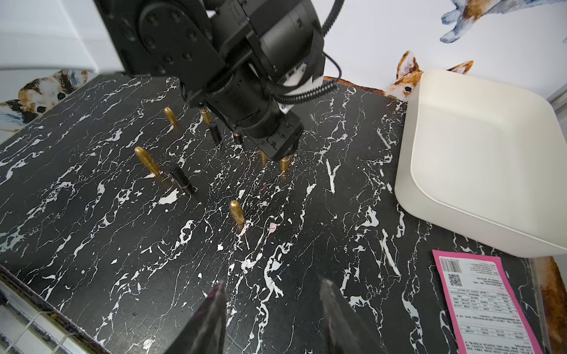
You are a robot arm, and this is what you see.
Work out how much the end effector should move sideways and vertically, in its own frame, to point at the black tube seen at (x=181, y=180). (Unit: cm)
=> 17.6 centimetres left, 7.9 centimetres down
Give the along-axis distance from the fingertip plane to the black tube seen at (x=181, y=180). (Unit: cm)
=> roughly 26.3 centimetres
